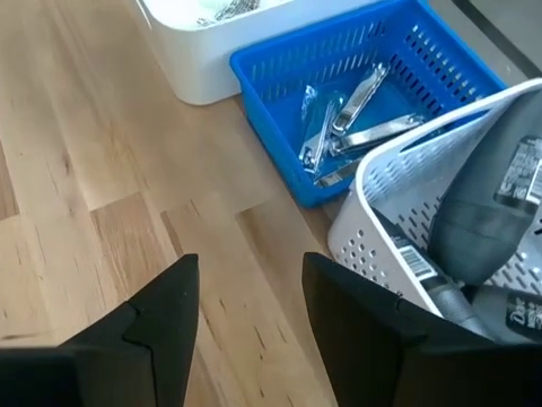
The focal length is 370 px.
Q1. Turn this picture through a full turn: is the white lattice bin at pixel (384,204) then on the right or left of it?
A1. right

Q2. To retreat from the white lattice bin at pixel (384,204), should a gripper at the image's centre head right or left in the picture?
A2. left

